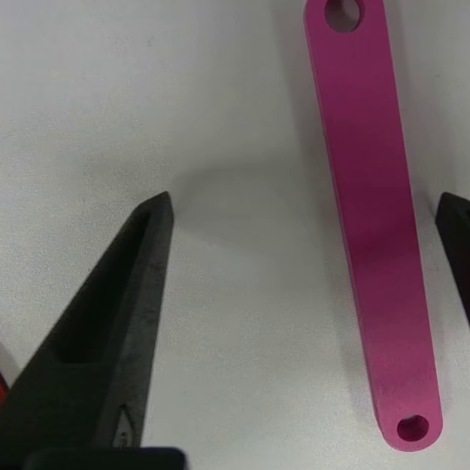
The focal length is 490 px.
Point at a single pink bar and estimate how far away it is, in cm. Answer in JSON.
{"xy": [373, 210], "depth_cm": 11.9}
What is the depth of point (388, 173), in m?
0.12
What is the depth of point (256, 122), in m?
0.12
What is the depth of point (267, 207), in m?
0.13
